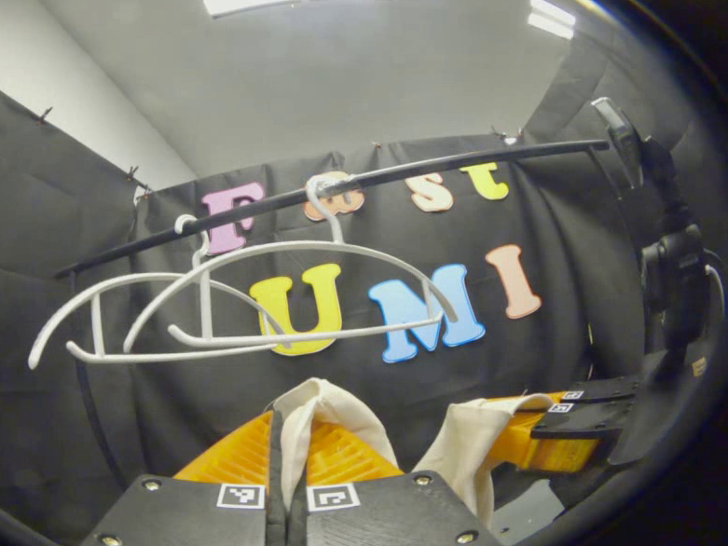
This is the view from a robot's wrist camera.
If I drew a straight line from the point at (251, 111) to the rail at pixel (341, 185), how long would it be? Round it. 215 cm
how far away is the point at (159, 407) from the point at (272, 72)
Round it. 234 cm
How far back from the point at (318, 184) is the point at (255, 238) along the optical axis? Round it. 74 cm
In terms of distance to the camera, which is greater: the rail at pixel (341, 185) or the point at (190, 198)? the point at (190, 198)
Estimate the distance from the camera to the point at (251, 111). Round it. 187 cm
